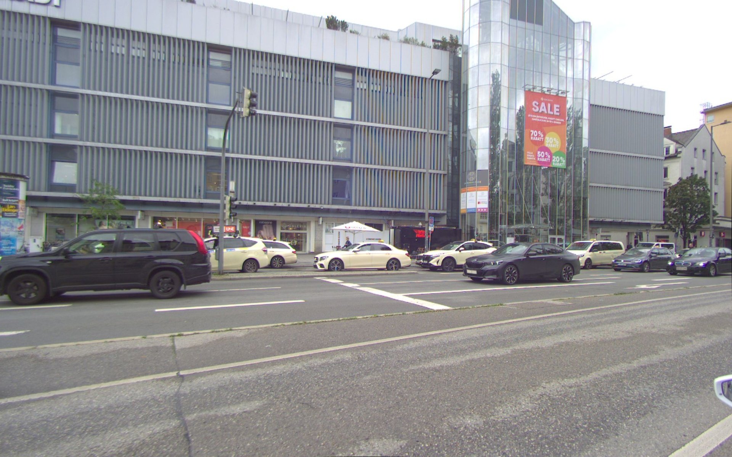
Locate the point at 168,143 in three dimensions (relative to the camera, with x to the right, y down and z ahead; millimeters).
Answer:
(-17029, -7236, 31955)

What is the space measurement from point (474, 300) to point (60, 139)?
3422cm

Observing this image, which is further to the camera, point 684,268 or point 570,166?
point 570,166

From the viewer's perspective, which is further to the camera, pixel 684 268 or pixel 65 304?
pixel 684 268

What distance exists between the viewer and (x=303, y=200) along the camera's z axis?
35454 mm

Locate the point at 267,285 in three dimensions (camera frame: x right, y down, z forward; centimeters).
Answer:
(-301, 155, 1119)

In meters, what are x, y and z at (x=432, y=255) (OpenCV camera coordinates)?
(3.32, 1.23, 19.65)

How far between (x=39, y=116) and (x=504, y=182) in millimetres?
38895

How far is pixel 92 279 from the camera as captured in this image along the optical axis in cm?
851

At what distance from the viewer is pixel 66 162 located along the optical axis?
3302 centimetres

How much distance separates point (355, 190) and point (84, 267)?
28812mm

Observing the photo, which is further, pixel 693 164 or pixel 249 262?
pixel 693 164

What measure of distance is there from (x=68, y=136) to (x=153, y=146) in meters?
6.26

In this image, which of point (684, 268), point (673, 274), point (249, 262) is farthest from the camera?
point (684, 268)

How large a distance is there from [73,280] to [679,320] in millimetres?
11977

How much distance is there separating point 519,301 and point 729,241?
73.2 metres

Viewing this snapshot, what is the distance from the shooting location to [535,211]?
3603 cm

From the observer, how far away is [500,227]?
1372 inches

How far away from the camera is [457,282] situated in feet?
41.7

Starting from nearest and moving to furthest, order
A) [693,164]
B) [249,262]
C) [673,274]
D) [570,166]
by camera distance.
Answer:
[249,262] < [673,274] < [570,166] < [693,164]

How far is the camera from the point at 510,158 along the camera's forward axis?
35019 mm

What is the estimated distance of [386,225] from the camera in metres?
39.0

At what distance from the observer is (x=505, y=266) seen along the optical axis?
13315mm
